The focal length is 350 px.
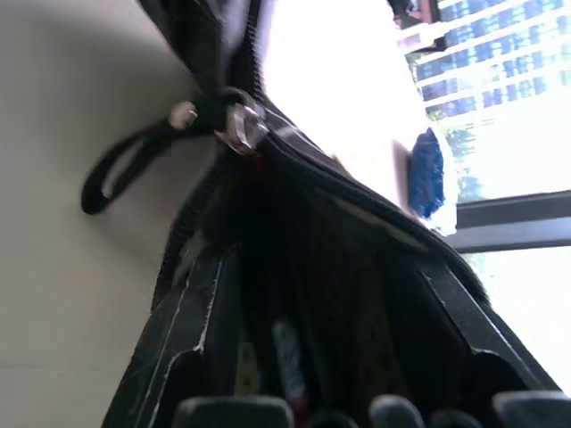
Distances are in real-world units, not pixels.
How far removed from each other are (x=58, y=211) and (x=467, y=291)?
0.355 ft

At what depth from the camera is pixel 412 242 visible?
7.5 centimetres

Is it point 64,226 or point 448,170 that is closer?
point 64,226

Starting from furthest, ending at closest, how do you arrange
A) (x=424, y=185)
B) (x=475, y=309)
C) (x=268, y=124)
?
(x=424, y=185), (x=268, y=124), (x=475, y=309)

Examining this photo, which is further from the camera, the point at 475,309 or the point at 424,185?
the point at 424,185

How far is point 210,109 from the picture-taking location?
89mm

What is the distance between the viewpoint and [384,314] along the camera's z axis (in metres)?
0.078

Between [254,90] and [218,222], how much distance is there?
35mm

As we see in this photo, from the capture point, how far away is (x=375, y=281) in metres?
0.079

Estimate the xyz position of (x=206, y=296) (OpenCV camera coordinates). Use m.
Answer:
(-0.014, 0.015, 0.066)

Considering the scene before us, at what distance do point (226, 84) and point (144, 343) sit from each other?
0.218 ft

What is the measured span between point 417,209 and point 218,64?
410 mm

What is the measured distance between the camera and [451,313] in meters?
0.061

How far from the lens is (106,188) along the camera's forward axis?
0.115 metres

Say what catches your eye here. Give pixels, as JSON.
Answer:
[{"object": "black zipper cord", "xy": [120, 174]}]

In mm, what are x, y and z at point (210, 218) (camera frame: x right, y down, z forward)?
(-18, 1, 89)

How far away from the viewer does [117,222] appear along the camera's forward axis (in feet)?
0.379

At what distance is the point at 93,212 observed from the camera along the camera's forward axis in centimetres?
11.1
